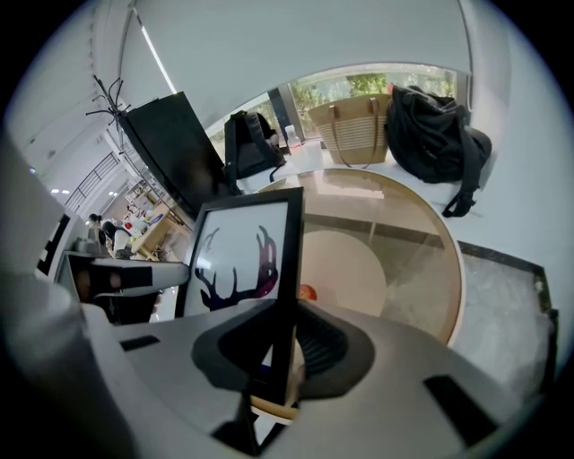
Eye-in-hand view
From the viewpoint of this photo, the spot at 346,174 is 39 centimetres away.
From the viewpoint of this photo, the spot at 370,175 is 35 centimetres away.
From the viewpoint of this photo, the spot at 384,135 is 38 centimetres away.
